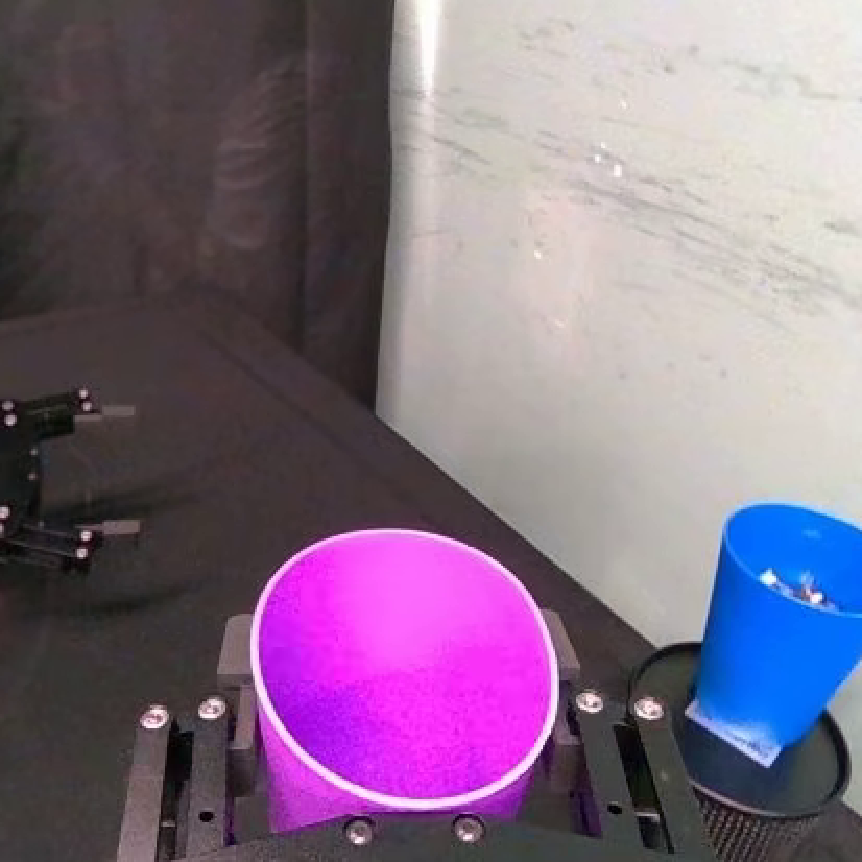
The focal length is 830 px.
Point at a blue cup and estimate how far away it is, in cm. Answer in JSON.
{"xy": [785, 641], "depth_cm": 29.2}
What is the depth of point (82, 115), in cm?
81.4
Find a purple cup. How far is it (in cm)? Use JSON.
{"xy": [401, 652], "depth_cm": 16.7}
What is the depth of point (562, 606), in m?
0.52
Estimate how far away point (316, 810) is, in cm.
12.8
